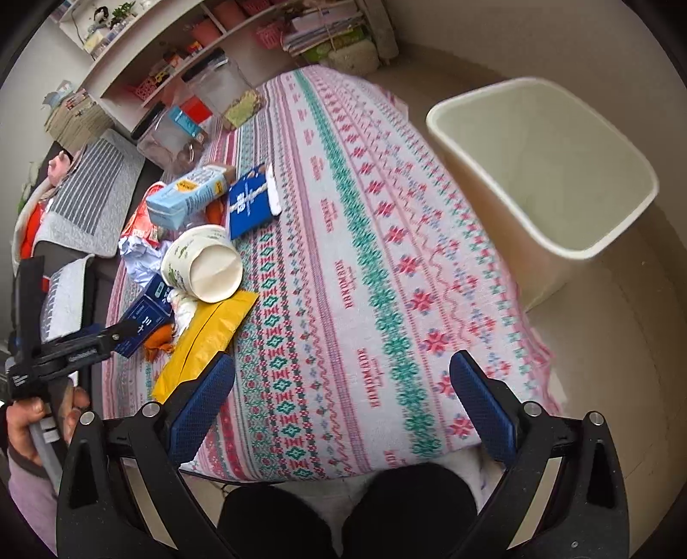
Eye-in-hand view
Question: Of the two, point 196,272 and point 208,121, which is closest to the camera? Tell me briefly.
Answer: Closer: point 196,272

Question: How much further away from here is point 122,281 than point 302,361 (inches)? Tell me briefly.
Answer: by 8.1in

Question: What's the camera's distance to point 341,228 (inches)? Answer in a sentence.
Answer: The depth is 8.7in.

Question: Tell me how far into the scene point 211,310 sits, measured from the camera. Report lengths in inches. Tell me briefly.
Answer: Roughly 8.3in.

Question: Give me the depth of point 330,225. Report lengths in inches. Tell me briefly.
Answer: 8.9in or so.

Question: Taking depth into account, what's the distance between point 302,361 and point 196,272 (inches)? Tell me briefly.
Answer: Around 4.5in, point to point.

